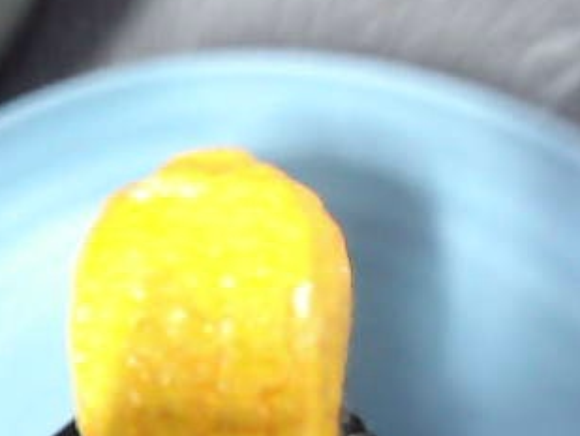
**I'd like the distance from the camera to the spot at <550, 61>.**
6.3 in

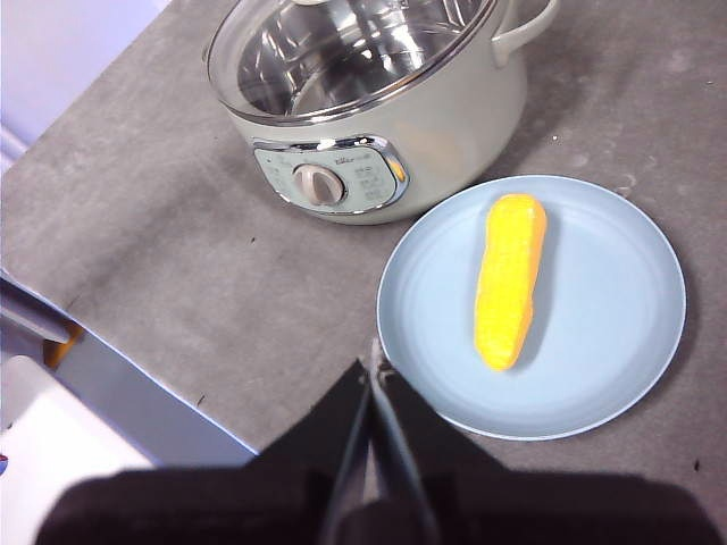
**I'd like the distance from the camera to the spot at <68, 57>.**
51.4 in

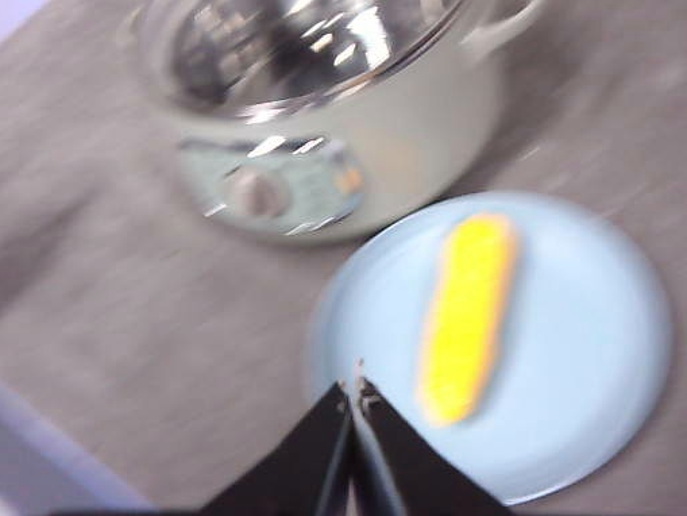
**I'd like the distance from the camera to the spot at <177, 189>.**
21.2 in

